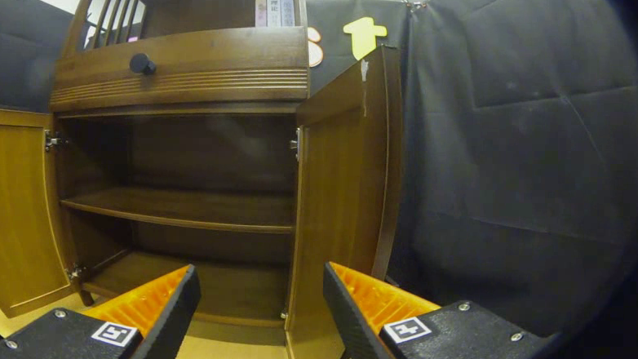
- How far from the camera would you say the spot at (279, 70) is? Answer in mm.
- Roughly 364 mm.
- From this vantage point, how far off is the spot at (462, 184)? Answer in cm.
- The depth is 73.2 cm.
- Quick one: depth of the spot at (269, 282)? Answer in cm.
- I'd estimate 64.9 cm.
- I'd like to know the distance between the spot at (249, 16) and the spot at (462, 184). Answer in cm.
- roughly 85.0 cm
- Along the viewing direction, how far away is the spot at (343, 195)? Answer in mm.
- 208 mm.
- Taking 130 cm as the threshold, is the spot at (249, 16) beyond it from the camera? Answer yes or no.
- no
